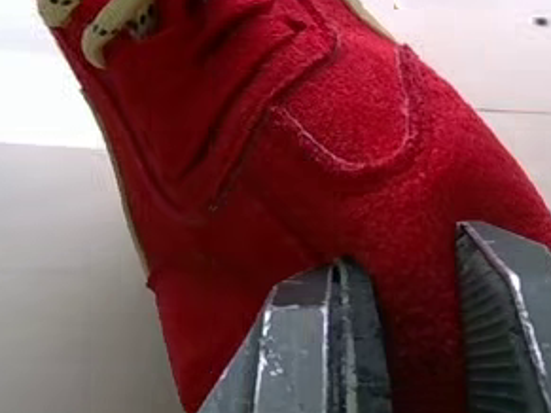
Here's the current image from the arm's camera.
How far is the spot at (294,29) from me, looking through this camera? 11.6 cm
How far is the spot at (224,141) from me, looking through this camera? 11.2 cm
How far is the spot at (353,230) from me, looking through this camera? 9.5 cm
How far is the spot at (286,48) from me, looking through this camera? 11.3 cm
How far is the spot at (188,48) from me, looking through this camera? 12.1 cm
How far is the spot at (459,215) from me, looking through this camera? 9.5 cm
